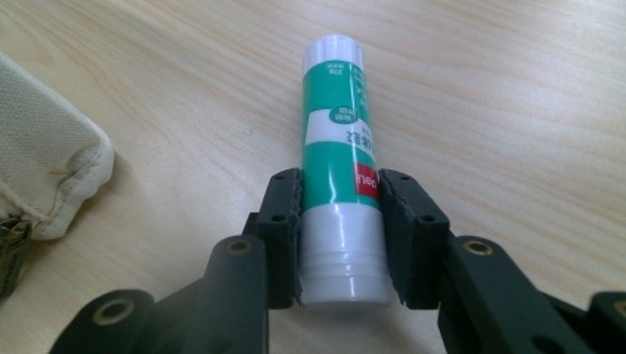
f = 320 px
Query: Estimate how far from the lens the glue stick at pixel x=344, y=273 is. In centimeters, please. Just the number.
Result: 7.8
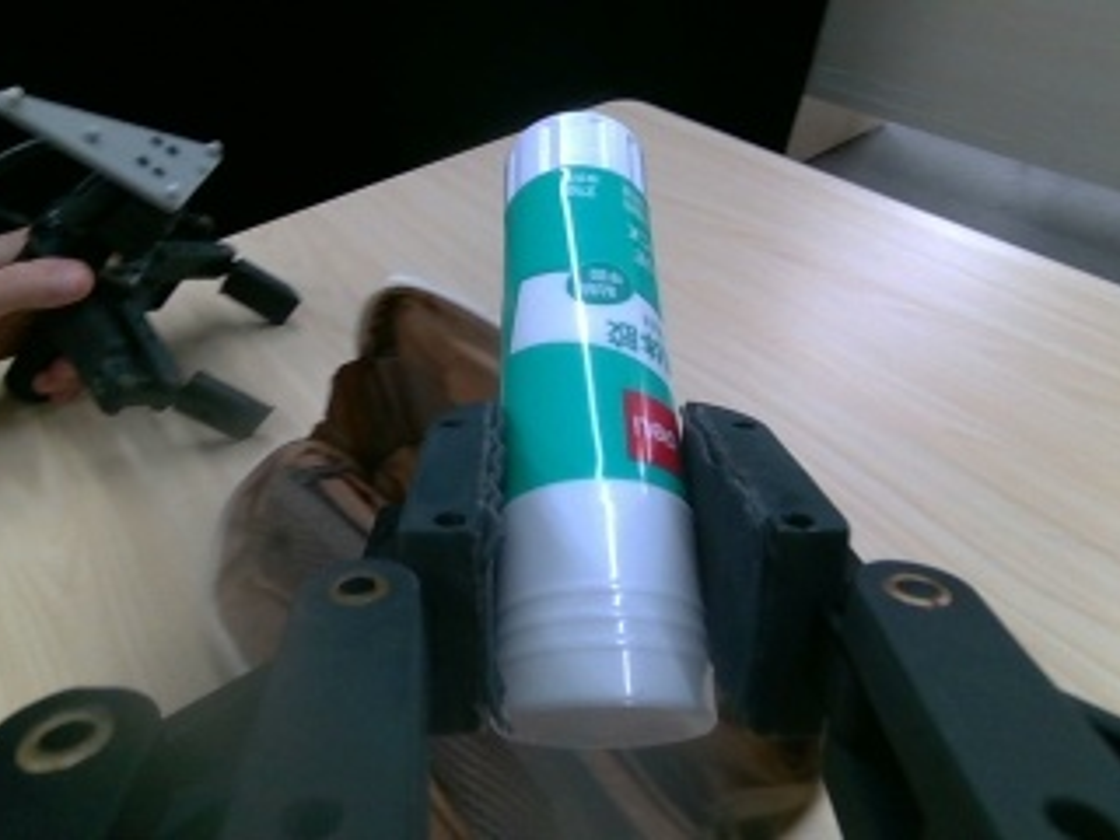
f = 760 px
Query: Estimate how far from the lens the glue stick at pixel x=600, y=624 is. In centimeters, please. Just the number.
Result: 8.2
